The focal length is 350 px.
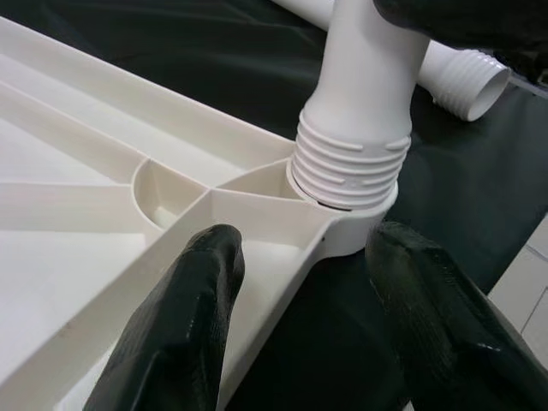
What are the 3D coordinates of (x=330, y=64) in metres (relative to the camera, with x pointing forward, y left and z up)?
(0.136, -0.020, 0.055)

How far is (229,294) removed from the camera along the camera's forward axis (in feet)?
0.270

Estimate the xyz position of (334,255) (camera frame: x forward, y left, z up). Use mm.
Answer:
(177, -28, -25)

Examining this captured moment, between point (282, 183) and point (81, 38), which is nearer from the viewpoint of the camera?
point (282, 183)

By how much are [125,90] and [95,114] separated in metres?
0.029

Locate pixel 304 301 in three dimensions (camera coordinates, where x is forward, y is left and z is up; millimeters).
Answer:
(171, -13, -46)

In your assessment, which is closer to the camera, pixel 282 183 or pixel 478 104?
pixel 282 183

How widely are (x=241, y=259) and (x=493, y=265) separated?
16.8 centimetres

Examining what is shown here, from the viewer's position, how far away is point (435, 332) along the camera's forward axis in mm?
65

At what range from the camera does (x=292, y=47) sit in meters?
0.354

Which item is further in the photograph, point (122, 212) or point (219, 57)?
point (219, 57)

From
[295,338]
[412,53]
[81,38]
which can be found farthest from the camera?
[81,38]

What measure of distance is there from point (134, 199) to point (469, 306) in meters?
0.143

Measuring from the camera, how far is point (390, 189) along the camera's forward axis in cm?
16.4

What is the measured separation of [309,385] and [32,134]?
8.61 inches

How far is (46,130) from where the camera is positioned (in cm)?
21.2

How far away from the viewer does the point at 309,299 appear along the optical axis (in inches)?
6.77

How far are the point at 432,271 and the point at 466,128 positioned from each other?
26.4 centimetres

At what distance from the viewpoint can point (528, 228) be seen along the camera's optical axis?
22.2 cm

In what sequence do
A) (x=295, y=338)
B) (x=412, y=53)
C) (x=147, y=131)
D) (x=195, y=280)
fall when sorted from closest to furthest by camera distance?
1. (x=195, y=280)
2. (x=412, y=53)
3. (x=295, y=338)
4. (x=147, y=131)

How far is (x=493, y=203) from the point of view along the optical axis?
23.4 cm

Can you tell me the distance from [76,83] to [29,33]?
0.046m

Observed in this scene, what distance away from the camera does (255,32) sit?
36.6cm
